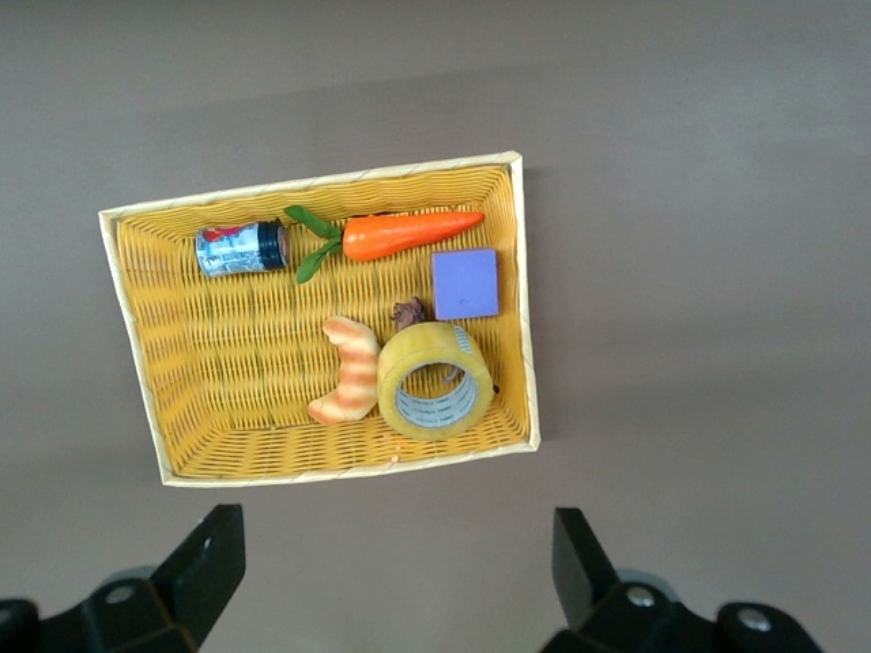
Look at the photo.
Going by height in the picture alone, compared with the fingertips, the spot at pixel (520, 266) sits higher.
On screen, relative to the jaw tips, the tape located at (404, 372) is higher.
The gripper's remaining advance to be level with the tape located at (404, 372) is 32.6 centimeters.
